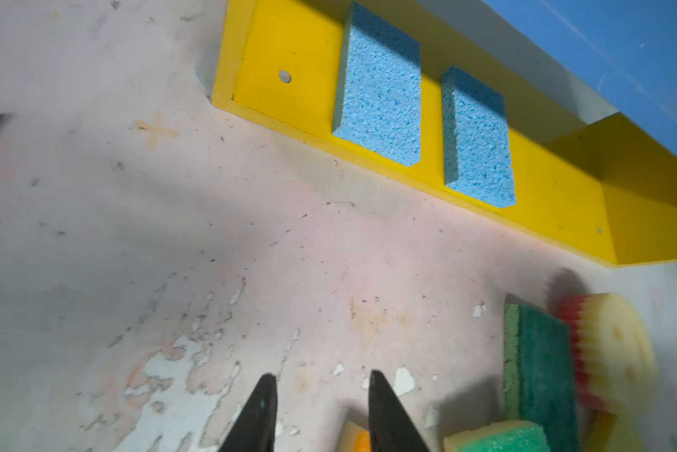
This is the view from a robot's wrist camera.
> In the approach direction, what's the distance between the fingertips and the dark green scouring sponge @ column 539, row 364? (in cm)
10.9 cm.
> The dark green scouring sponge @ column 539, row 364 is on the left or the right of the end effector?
Right.
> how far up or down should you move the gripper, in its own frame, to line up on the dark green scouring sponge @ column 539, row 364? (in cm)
13.3 cm down.
